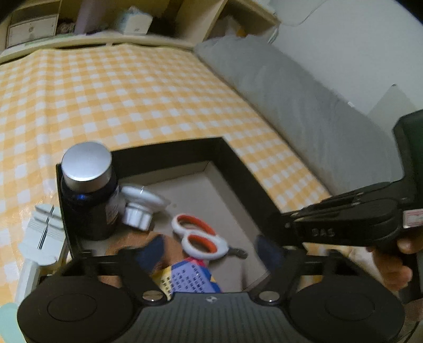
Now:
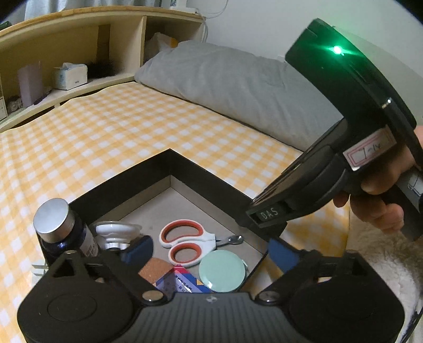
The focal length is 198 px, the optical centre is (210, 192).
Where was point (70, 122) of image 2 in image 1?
[118, 66]
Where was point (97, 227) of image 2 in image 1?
[125, 187]
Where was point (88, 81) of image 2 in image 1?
[148, 33]
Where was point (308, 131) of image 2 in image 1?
[337, 170]
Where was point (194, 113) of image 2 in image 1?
[240, 108]
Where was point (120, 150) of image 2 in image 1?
[163, 115]
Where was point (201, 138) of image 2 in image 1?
[241, 135]
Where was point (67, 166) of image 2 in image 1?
[103, 109]
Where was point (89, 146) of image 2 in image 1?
[132, 97]
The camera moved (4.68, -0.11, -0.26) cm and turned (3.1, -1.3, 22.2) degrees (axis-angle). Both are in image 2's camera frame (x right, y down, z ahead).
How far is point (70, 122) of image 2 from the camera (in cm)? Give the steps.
In image 1: (118, 66)
Lens distortion: too large to triangulate
Depth by eye ~ 36.5 cm
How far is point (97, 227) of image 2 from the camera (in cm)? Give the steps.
In image 1: (125, 187)
Lens distortion: too large to triangulate
Depth by eye ~ 17.9 cm
